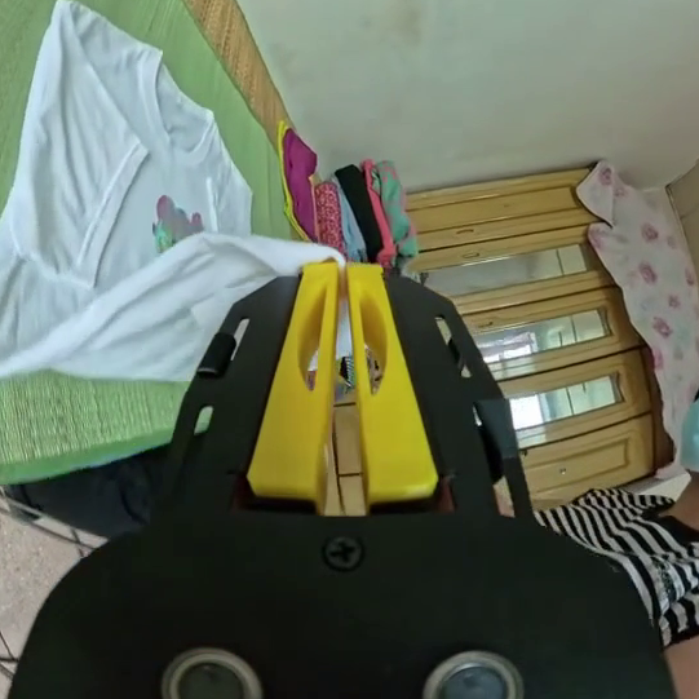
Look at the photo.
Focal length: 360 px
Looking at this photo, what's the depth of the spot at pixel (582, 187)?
174.8 cm
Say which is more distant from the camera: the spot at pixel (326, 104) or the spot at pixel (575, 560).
the spot at pixel (326, 104)
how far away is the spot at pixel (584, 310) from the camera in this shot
180.6 cm
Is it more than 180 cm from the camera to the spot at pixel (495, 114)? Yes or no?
no
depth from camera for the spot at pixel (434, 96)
118.6 cm
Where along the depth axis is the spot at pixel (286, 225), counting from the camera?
106.1 cm
